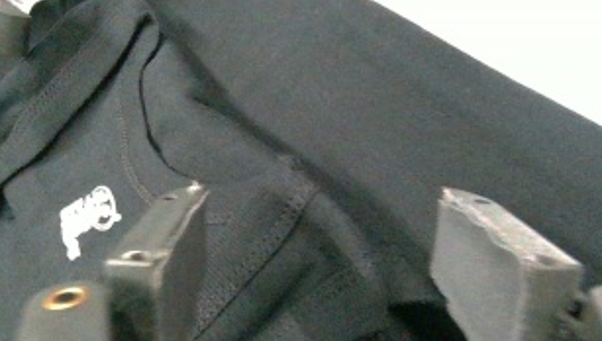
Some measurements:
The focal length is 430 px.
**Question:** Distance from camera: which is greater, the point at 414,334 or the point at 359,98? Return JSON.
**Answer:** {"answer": "point at 359,98"}

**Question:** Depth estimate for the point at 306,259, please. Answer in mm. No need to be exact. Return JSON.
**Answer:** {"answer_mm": 124}

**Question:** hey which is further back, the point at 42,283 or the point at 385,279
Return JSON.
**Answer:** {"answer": "point at 42,283"}

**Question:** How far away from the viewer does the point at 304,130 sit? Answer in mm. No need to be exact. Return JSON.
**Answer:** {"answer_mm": 167}

